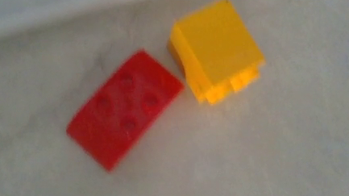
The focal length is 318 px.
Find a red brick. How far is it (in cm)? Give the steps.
Pixel: (124, 108)
Edge pixels: (86, 150), (161, 65)
Span in the image = √((161 − 86)² + (150 − 65)²) = 113 px
Real span ≈ 5.8 cm
Distance = focal length × real span ÷ span in the image = 318 × 5.8 ÷ 113 = 16.3 cm
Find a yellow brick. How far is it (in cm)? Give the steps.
Pixel: (217, 47)
Edge pixels: (183, 69), (249, 33)
Span in the image = √((249 − 183)² + (69 − 33)²) = 75 px
Real span ≈ 3.9 cm
Distance = focal length × real span ÷ span in the image = 318 × 3.9 ÷ 75 = 16.5 cm
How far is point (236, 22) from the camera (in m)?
0.16
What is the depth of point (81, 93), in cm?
17.5
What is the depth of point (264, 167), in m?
0.18
